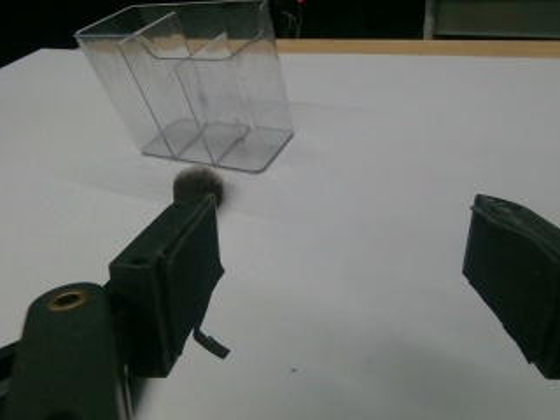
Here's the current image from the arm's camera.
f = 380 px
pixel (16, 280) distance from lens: 251 mm.
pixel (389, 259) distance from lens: 205 mm.
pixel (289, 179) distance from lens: 271 mm.
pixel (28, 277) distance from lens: 251 mm.
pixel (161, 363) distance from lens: 74 mm.
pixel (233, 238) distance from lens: 240 mm.
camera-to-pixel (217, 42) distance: 272 mm.
